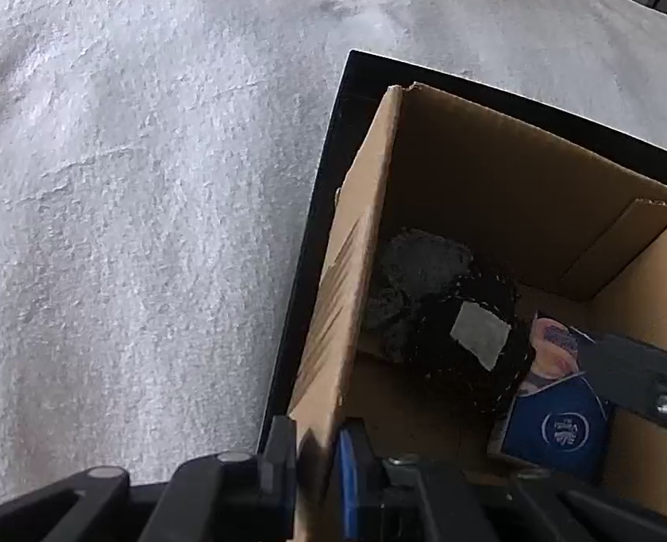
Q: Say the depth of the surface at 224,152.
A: The picture puts the surface at 224,152 at a depth of 0.329 m.
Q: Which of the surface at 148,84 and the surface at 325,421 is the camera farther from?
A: Ranking the surface at 148,84 and the surface at 325,421 by depth, the farther comes out as the surface at 148,84.
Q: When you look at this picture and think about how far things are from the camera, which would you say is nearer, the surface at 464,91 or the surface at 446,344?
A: Looking at the surface at 464,91 and the surface at 446,344, what sits nearer the lens is the surface at 446,344.
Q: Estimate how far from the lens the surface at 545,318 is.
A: The depth of the surface at 545,318 is 0.261 m.
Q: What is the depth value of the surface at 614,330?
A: The surface at 614,330 has a depth from the camera of 0.275 m.
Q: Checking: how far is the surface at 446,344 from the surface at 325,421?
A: The surface at 325,421 lies at a distance from the surface at 446,344 of about 0.106 m.
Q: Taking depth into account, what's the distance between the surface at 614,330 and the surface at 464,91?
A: The Euclidean distance from the surface at 614,330 to the surface at 464,91 measures 0.177 m.
